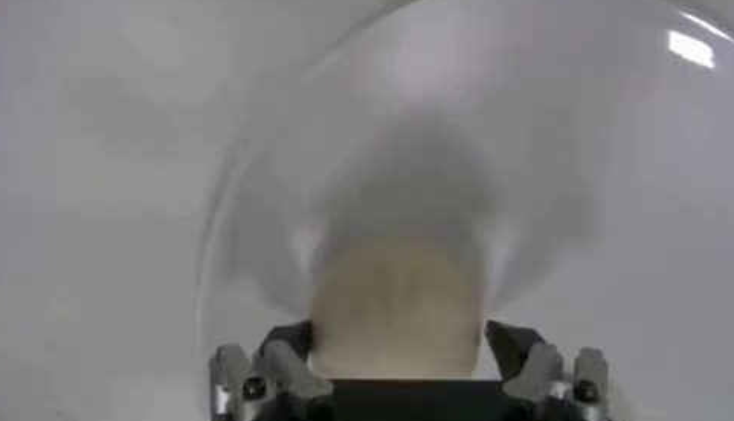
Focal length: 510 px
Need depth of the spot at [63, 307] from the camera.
Estimated at 9.5 in.

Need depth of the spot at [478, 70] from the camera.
Estimated at 9.4 in.

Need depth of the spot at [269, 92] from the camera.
Estimated at 9.6 in.

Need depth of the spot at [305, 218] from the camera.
Estimated at 9.4 in.

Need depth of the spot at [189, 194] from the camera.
Estimated at 9.6 in.

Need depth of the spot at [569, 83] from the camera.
Estimated at 9.5 in.

